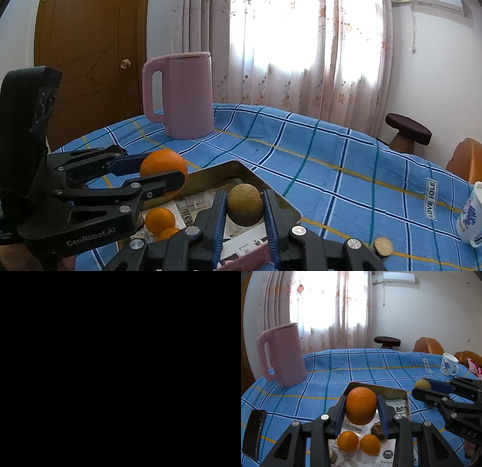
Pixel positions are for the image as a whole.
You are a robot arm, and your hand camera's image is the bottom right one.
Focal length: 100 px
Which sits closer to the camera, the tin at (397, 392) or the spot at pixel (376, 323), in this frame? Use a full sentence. The nearer to the camera, of the tin at (397, 392) and the spot at pixel (376, 323), is the tin at (397, 392).
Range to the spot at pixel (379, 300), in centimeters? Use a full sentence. In this image, the depth of the spot at pixel (379, 300) is roughly 213 centimeters.
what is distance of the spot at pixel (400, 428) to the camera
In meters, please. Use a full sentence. The z-distance from the camera to the spot at pixel (400, 428) is 0.06 meters.
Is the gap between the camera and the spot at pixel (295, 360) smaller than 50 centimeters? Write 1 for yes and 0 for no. 1
